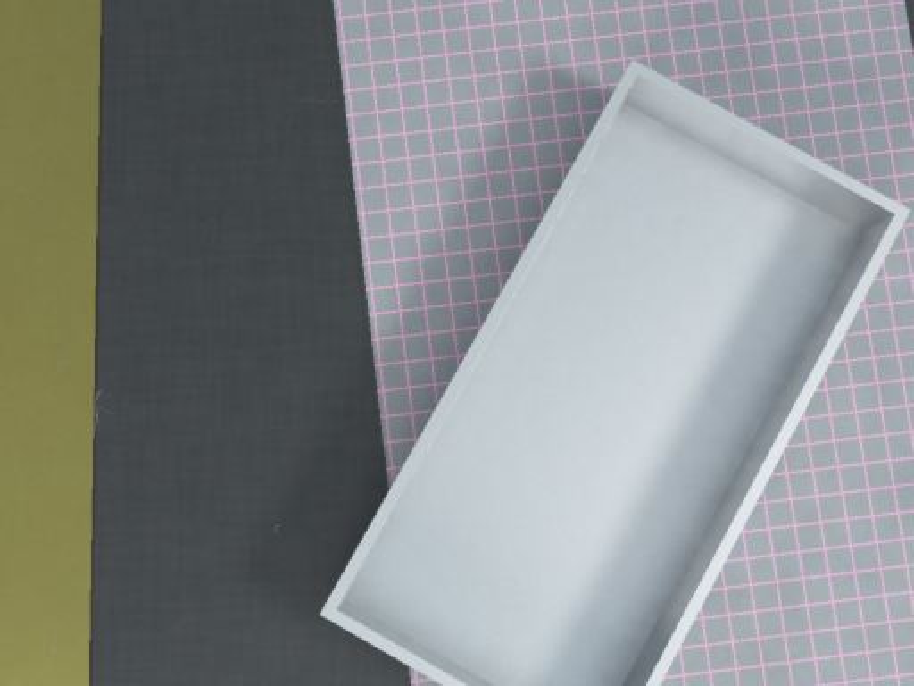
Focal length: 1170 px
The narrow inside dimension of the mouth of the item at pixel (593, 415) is 14 cm.
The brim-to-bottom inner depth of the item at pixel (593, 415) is 4 cm.
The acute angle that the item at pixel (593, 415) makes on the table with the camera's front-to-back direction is 26 deg.
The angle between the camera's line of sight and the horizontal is 84 deg.
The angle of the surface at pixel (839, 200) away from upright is 0 deg.
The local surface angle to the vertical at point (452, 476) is 90 deg.
